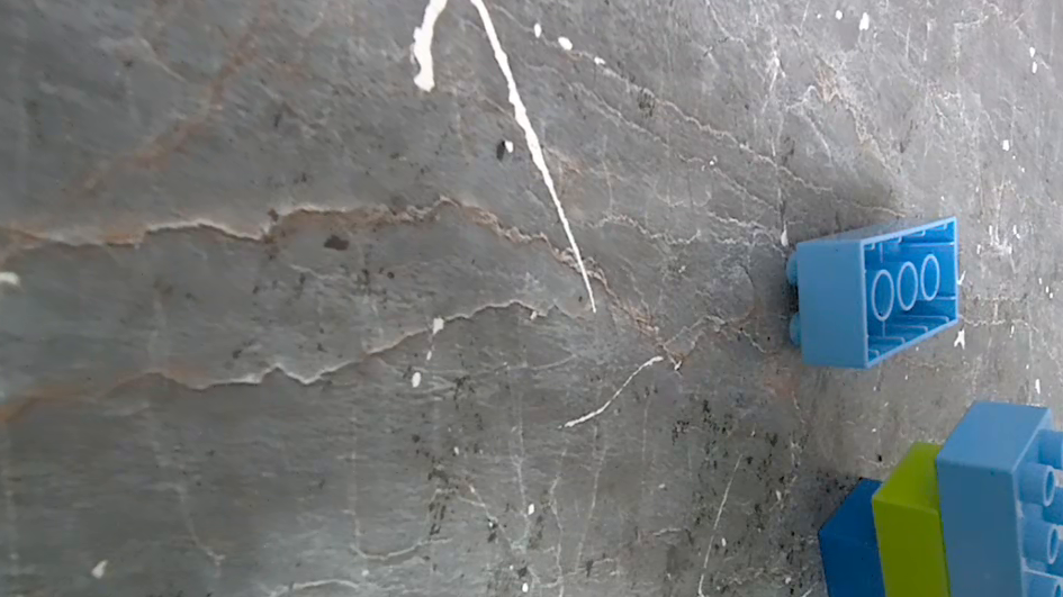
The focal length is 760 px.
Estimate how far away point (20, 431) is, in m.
0.093
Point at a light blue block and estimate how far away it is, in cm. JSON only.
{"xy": [1007, 501], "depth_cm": 18.7}
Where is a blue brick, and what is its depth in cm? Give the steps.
Pixel: (872, 277)
Endpoints: (869, 227), (877, 362)
Size in the image = √((877 − 869)² + (362 − 227)²) = 135 px
Real size ≈ 3.5 cm
Depth = focal length × real size ÷ size in the image = 760 × 3.5 ÷ 135 = 19.7 cm
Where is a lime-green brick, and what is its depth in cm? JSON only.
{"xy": [910, 521], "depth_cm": 20.8}
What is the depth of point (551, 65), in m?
0.150
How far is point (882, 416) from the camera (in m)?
0.259
